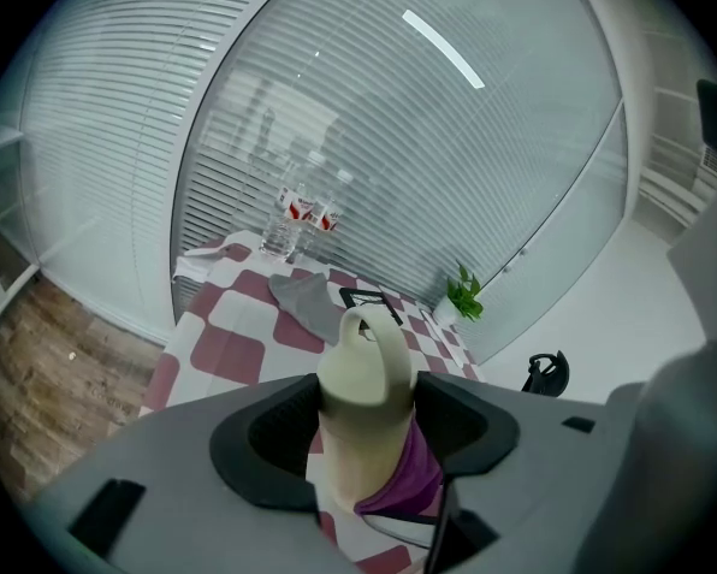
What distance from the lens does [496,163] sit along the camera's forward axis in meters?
0.386

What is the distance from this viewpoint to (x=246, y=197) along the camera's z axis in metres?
0.372

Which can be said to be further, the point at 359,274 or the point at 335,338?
the point at 359,274

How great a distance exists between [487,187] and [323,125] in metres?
0.488

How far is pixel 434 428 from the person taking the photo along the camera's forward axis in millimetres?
68

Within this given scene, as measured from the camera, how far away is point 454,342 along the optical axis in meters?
0.593

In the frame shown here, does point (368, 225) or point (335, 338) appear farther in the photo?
point (368, 225)

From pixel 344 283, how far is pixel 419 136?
412 mm

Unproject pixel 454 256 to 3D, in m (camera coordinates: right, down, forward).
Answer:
(0.338, -0.107, 0.590)

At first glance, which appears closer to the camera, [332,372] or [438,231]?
[332,372]

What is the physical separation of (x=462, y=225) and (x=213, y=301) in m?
0.654

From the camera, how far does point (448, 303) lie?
59.3cm

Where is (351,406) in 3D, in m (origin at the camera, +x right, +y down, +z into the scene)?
(-0.004, 0.055, 0.076)

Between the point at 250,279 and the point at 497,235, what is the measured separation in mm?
767

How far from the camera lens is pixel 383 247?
52.8 cm

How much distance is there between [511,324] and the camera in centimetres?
103.2

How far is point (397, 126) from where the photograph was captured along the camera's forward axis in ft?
1.066
